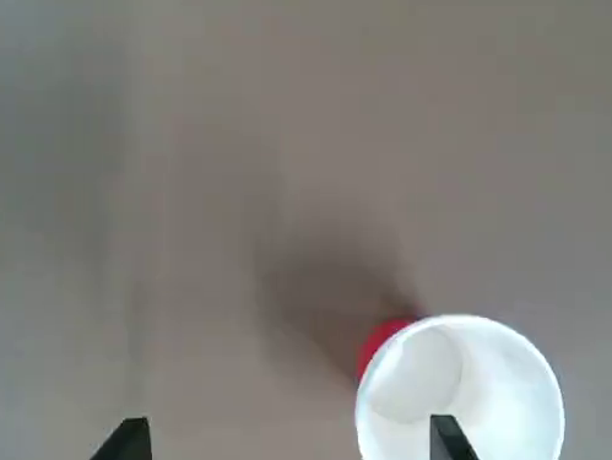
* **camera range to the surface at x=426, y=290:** 25.3 centimetres.
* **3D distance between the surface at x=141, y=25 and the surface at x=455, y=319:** 22.3 centimetres.
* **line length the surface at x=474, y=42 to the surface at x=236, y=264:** 17.9 centimetres.
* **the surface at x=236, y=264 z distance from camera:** 25.3 centimetres.
